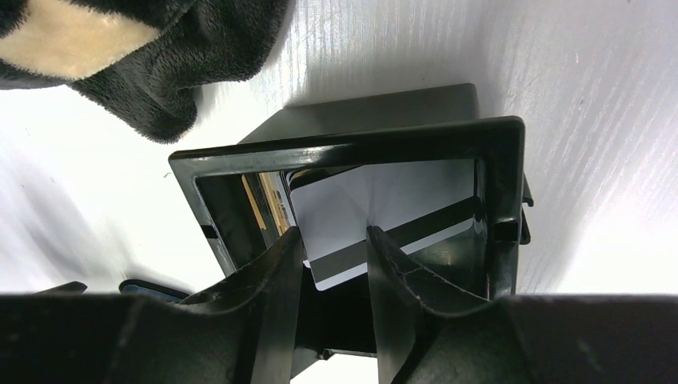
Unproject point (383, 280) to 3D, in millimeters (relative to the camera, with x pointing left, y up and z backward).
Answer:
(-13, -25, -98)

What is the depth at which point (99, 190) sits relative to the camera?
27.5 cm

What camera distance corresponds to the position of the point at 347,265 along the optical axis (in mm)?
153

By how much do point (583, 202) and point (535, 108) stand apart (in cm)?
5.7

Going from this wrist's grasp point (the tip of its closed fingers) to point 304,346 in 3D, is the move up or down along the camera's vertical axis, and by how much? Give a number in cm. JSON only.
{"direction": "down", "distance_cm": 8.0}

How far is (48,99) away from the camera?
237 mm

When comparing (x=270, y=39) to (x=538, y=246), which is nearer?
(x=270, y=39)

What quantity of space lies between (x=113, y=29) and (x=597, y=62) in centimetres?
19.1

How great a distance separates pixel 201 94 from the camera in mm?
199

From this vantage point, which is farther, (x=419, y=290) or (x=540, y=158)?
(x=540, y=158)

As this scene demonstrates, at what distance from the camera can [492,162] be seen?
0.104 meters

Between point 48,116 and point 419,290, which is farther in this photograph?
point 48,116

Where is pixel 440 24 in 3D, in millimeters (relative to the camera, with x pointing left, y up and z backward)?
(-45, 73, -149)

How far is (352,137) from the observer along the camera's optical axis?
4.26 inches

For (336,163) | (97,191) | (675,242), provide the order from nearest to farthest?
(336,163) < (675,242) < (97,191)

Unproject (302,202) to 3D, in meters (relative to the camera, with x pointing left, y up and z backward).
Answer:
(0.014, -0.004, -0.138)

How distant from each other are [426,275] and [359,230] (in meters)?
0.059

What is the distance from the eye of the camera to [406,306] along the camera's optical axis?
6.7cm

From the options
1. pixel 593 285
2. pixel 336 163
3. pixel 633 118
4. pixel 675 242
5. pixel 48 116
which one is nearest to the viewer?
pixel 336 163

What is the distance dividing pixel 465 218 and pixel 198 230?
0.201 meters

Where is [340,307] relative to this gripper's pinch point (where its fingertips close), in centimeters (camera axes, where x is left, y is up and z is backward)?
(-0.4, -6.3, -9.2)

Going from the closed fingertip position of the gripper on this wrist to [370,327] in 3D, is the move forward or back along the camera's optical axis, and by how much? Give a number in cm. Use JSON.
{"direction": "forward", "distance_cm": 8.0}

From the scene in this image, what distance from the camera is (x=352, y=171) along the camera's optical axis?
137 mm

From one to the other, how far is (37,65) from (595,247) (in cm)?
27.1

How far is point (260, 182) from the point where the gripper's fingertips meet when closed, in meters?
0.039

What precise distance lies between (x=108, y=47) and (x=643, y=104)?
0.725ft

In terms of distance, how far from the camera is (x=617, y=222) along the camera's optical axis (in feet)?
0.566
